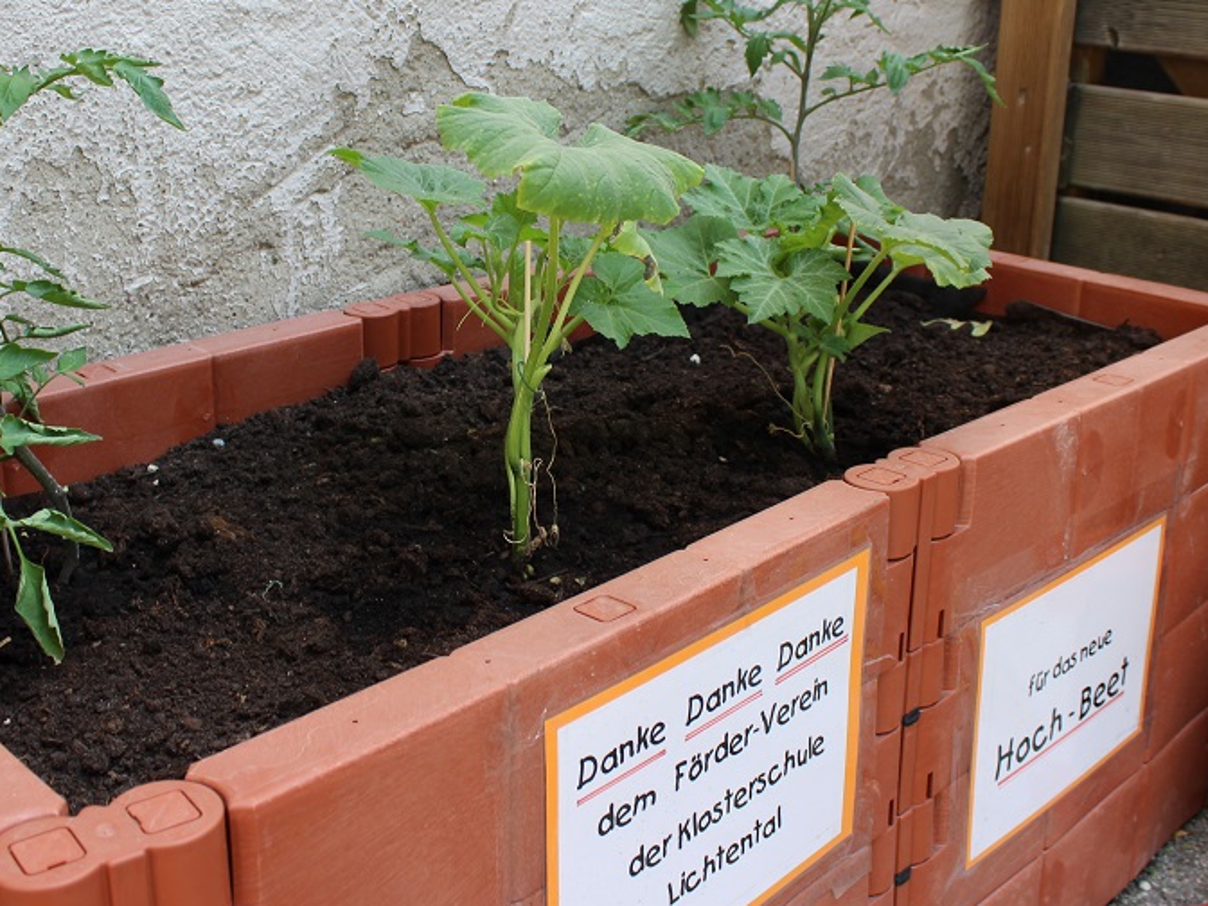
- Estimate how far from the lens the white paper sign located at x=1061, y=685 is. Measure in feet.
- The estimated depth of the white paper sign located at x=1061, y=685 from the camera is 4.6 feet.
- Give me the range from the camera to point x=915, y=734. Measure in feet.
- The camera is separated from point x=915, y=734 by 4.2 feet.
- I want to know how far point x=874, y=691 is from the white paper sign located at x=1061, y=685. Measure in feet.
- The distance of point x=874, y=691 from the white paper sign located at x=1061, y=685 is about 0.7 feet.
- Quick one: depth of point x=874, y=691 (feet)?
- The distance between the lens and point x=874, y=691 is 4.1 feet.
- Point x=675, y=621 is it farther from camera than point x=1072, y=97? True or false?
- False
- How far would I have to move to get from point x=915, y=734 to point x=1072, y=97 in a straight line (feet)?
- The 3D distance between point x=915, y=734 and point x=1072, y=97 comes to 3.0 feet.
